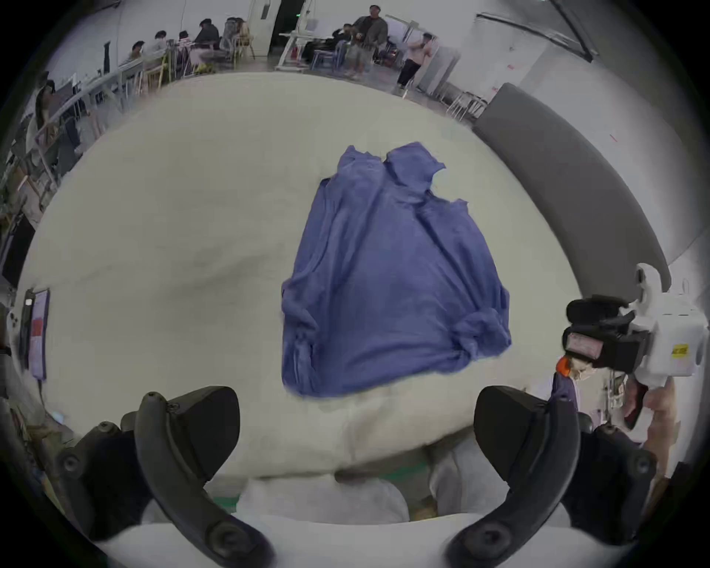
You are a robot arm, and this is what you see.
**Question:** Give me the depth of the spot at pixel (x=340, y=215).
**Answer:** about 0.297 metres

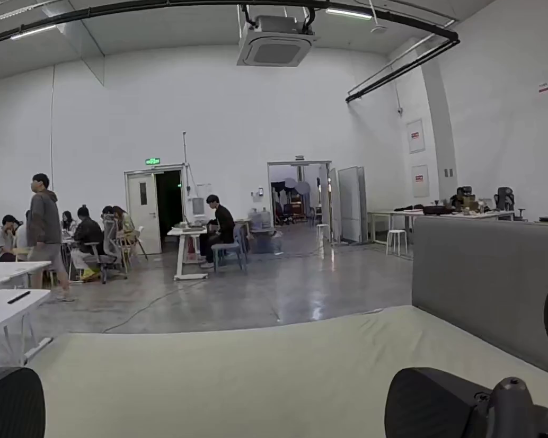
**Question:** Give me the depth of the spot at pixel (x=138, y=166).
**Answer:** about 6.666 metres

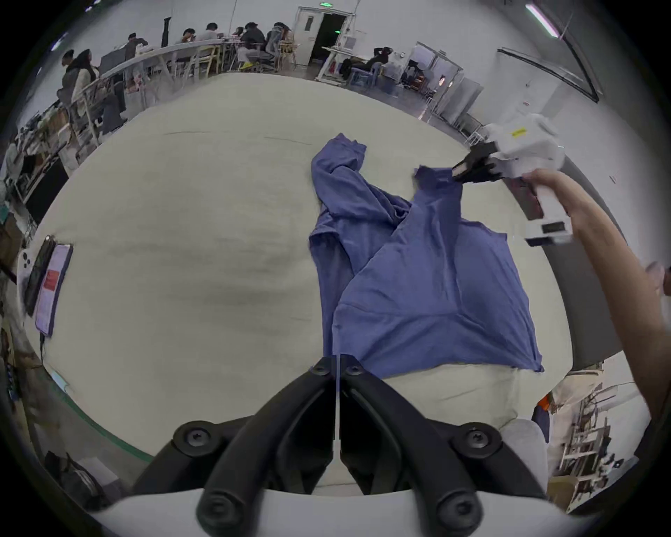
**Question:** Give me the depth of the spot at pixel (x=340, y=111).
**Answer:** about 0.577 metres

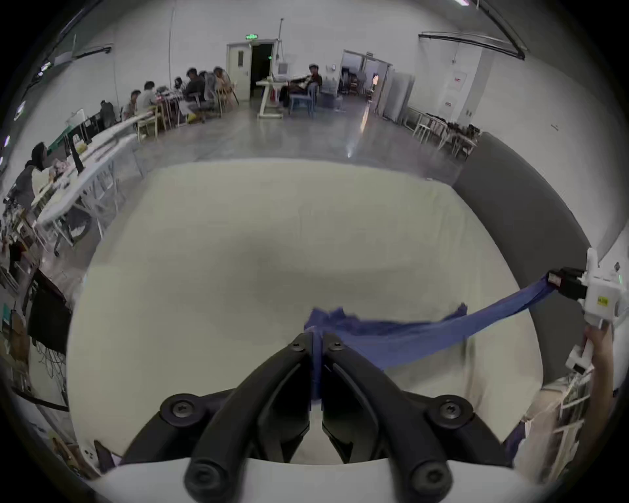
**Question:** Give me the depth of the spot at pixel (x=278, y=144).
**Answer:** about 2.206 metres

